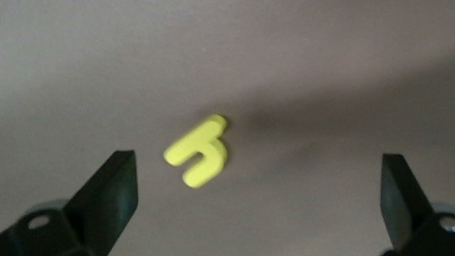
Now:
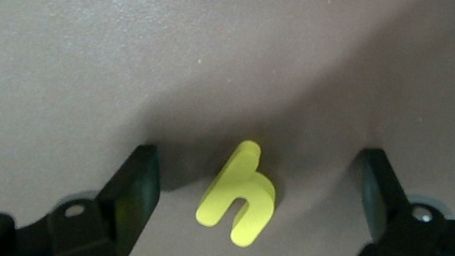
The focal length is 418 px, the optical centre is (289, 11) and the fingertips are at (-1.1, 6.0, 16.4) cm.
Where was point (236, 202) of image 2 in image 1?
[196, 154]
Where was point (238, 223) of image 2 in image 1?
[194, 170]
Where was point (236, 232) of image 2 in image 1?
[190, 177]
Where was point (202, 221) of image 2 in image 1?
[168, 160]
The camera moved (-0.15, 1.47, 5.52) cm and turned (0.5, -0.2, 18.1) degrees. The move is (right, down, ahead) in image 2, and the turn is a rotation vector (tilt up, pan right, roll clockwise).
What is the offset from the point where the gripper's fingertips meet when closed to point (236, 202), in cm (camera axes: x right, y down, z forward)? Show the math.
In image 1: (196, 154)
Lens distortion: small
With the camera's turn undone = (196, 154) rotated by (-0.5, 0.2, -18.1) degrees = (247, 180)
Parallax in y = 180 - 202 = -22 px
Pixels from centre = 180 - 11 = 169 px
Depth = (focal length * move down - pixels from centre * move ahead) / parallax = (418 * 1.47 - 169 * 5.52) / (-22) = (614.46 - 932.88) / (-22) = -318.42 / (-22) = 14.5 cm
Right of the camera = (x - centre x) * depth / focal length = (236 - 289) * 14.5 / 418 = -1.8 cm
Down from the camera = (y - centre y) * depth / focal length = (202 - 11) * 14.5 / 418 = 6.6 cm
From the fingertips = (right, down, depth) - fingertips = (-1.8, 6.6, 14.5) - (-1.1, 6.0, 16.4) = (-0.7, 0.6, -1.9) cm
Would closing now pinch that exact spot? yes
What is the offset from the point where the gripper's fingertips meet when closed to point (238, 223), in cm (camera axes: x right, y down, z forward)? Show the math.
In image 1: (194, 170)
Lens distortion: small
With the camera's turn undone = (194, 170) rotated by (-0.5, 0.2, -18.1) degrees = (250, 196)
Parallax in y = 196 - 223 = -27 px
Pixels from centre = 196 - 11 = 185 px
Depth = (focal length * move down - pixels from centre * move ahead) / parallax = (418 * 1.47 - 185 * 5.52) / (-27) = (614.46 - 1021.2) / (-27) = -406.74 / (-27) = 15.1 cm
Right of the camera = (x - centre x) * depth / focal length = (238 - 289) * 15.1 / 418 = -1.8 cm
Down from the camera = (y - centre y) * depth / focal length = (223 - 11) * 15.1 / 418 = 7.7 cm
From the fingertips = (right, down, depth) - fingertips = (-1.8, 7.7, 15.1) - (-1.1, 6.0, 16.4) = (-0.7, 1.7, -1.3) cm
Would closing now pinch that exact spot? maybe
